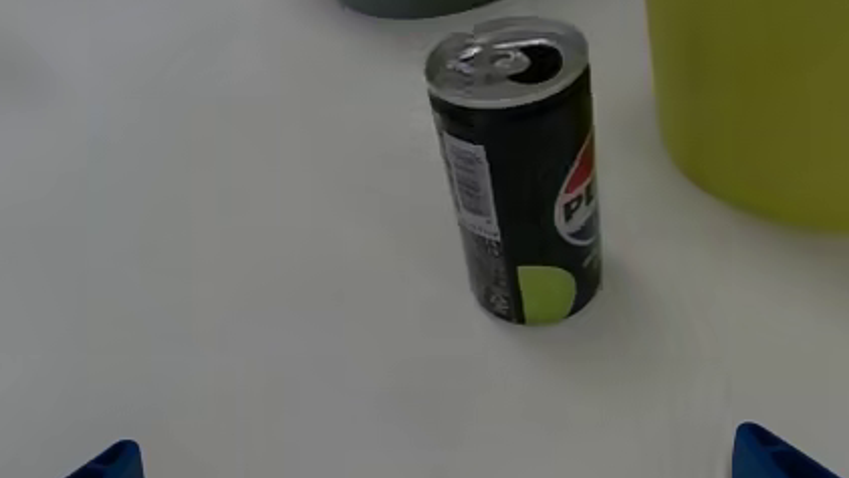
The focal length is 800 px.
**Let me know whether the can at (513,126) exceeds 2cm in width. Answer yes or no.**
Yes.

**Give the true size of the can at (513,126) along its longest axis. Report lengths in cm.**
~11.0cm.

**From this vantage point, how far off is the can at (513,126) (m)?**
~0.239m.

